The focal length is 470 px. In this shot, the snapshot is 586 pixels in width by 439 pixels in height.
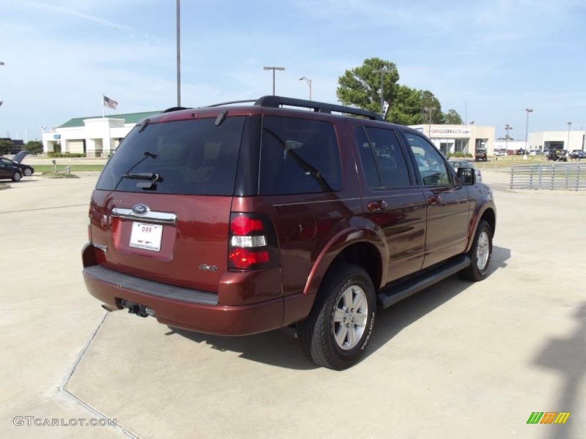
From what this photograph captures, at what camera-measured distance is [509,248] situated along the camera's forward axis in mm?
7926

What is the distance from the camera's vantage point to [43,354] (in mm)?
3791

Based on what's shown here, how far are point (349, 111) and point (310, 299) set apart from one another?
1794 mm

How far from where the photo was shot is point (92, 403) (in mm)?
3064

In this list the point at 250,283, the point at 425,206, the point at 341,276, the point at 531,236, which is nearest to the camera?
the point at 250,283

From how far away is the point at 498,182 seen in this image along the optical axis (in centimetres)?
2712

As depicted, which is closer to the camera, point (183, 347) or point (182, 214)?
point (182, 214)

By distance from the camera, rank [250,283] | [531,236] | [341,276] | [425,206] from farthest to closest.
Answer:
1. [531,236]
2. [425,206]
3. [341,276]
4. [250,283]

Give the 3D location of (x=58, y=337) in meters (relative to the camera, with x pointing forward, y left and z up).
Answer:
(4.12, 2.08, -1.05)

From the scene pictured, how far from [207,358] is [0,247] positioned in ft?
18.9

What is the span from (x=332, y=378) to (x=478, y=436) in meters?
1.06

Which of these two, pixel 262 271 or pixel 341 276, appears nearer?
pixel 262 271

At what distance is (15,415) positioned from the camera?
9.63ft

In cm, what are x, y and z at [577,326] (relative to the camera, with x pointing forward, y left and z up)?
(440, -269, -101)

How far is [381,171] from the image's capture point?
13.2ft

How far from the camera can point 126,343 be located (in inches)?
158

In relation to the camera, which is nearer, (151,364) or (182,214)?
(182,214)

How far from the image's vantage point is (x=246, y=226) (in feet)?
9.11

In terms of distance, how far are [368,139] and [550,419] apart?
2.42 meters

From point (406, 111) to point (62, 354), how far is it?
205ft

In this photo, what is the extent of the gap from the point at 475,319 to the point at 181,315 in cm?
303

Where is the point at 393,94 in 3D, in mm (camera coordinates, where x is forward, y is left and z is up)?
(61156, -13192, 16424)

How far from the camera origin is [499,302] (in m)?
5.12
